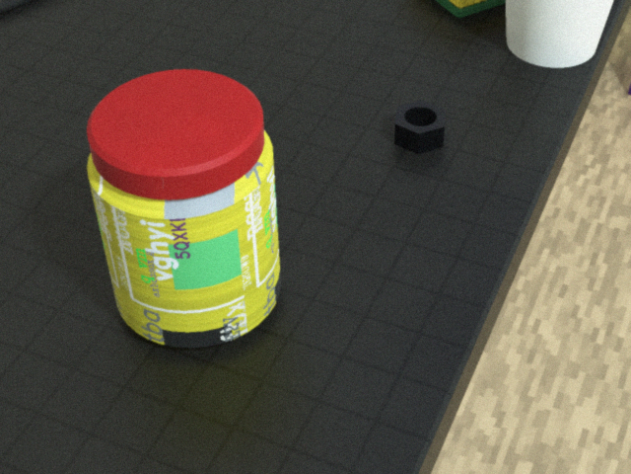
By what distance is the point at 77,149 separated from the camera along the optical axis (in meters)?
0.534

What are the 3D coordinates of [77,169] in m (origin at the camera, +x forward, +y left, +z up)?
(0.522, 0.123, 0.035)

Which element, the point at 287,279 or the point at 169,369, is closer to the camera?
the point at 169,369

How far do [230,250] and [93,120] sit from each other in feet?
0.236

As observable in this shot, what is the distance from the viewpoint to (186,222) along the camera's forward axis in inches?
14.81

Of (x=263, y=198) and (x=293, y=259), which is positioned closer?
(x=263, y=198)

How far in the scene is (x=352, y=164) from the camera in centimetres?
52.0

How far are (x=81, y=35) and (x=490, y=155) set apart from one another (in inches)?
10.39

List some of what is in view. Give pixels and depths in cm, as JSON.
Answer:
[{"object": "nut", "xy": [419, 126], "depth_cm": 52.0}]

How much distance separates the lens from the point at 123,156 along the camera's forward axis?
14.57 inches

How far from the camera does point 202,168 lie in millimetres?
366

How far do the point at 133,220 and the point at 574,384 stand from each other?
118.7cm

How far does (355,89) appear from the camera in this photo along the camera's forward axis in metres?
0.569

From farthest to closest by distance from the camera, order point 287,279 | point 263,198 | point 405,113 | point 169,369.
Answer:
point 405,113, point 287,279, point 169,369, point 263,198

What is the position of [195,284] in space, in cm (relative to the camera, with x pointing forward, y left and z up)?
(39.9, 4.7, -1.9)

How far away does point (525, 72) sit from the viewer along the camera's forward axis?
0.578 meters

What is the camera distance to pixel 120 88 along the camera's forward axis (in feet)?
1.318

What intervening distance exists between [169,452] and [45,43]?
12.33 inches
